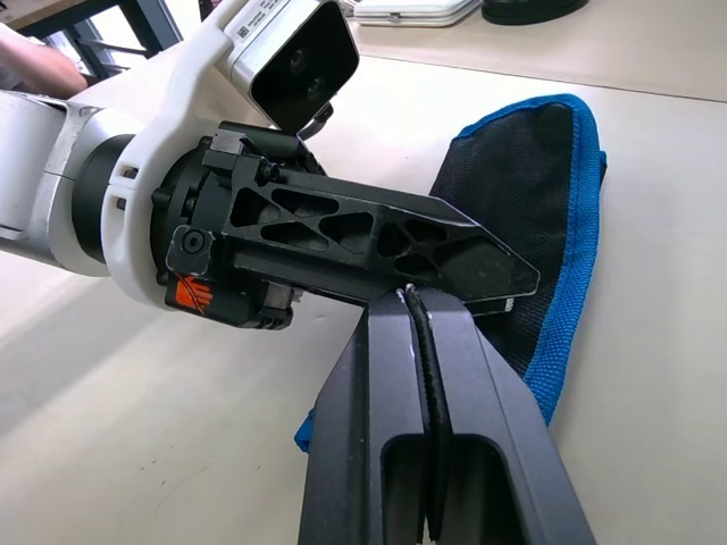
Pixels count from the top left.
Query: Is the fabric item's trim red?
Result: No, it's blue.
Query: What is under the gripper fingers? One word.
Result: Fabric
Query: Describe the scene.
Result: A white robot arm with a black gripper and a mounted camera reaches in from the left over a pale tabletop. Dark gripper fingers also extend up from the bottom of the view. Beneath them lies a black fabric item with bright trim, and part of a person's arm shows at the upper left.
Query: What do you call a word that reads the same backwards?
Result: A palindrome
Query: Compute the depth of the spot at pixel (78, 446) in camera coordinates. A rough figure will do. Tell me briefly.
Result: Somewhere near 17 centimeters.
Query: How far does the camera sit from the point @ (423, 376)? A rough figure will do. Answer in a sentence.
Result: The point @ (423, 376) sits about 7 centimeters away.
